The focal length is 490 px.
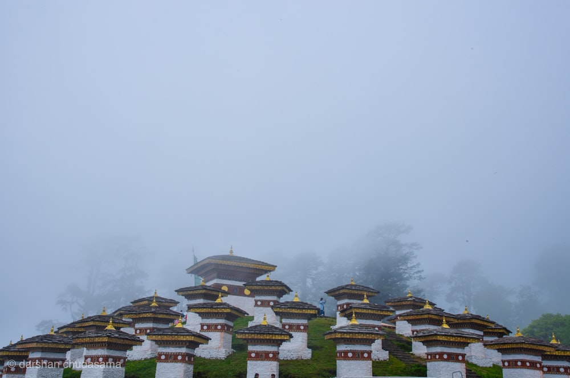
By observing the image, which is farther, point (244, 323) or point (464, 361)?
point (244, 323)

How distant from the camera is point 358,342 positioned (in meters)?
25.5

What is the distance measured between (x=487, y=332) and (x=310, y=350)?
12.7m

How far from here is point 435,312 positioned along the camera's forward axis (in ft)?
102

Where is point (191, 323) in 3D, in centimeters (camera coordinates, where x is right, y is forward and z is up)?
(-608, 3222, -879)

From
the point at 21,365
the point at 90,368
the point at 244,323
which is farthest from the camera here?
the point at 244,323

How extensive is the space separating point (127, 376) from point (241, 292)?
55.0 feet

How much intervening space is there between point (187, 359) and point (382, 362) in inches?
435

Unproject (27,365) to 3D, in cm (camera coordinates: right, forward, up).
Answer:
(-1515, 2908, -1042)

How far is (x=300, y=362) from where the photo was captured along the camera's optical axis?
2798 cm

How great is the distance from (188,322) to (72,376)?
24.4 feet

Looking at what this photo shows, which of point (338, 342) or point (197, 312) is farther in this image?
point (197, 312)

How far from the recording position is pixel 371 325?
102 ft

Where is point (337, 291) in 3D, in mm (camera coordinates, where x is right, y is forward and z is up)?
(3879, 36344, -7528)

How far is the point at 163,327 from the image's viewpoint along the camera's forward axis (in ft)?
103

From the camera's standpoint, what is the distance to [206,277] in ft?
149

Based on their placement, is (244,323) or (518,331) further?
(244,323)

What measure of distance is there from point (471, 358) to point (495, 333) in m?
2.91

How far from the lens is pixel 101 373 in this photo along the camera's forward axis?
82.8ft

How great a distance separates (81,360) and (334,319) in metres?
18.6

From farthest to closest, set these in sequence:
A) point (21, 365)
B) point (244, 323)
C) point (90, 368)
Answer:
point (244, 323) → point (21, 365) → point (90, 368)

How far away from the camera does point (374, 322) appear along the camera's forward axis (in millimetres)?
31219

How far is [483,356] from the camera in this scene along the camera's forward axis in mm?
31859
